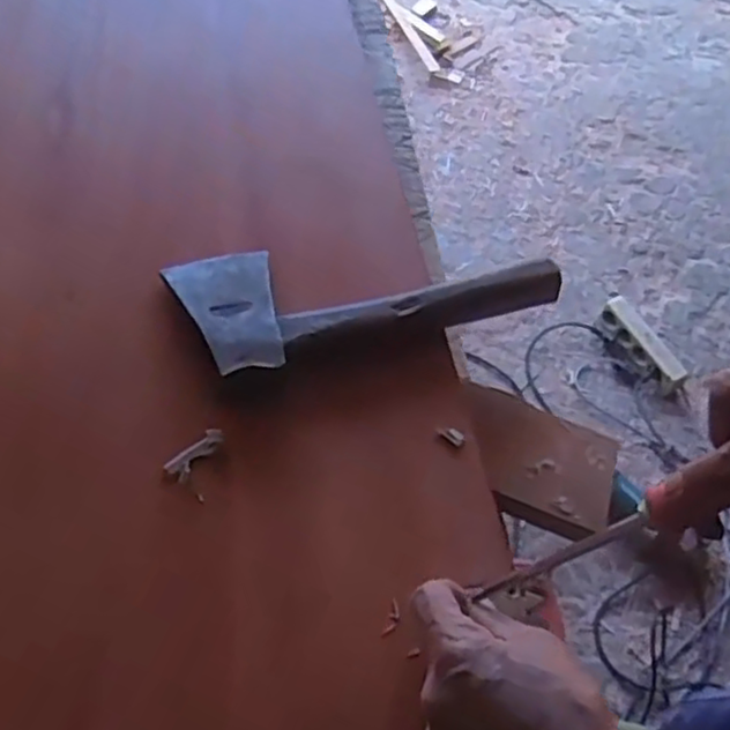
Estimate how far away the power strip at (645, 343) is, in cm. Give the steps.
Edge pixels: (604, 304), (678, 390)
True size ≈ 21.6 cm
Size in the image = √((678 - 604)² + (390 - 304)²) = 113 px
Focal length ≈ 790 px
Depth = focal length · true size / size in the image = 790 · 21.6 / 113 = 151.0 cm
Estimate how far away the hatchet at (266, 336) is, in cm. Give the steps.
Edge pixels: (189, 319), (561, 274)
True size ≈ 28.2 cm
Size in the image = √((561 - 189)² + (319 - 274)²) = 375 px
Depth = focal length · true size / size in the image = 790 · 28.2 / 375 = 59.4 cm
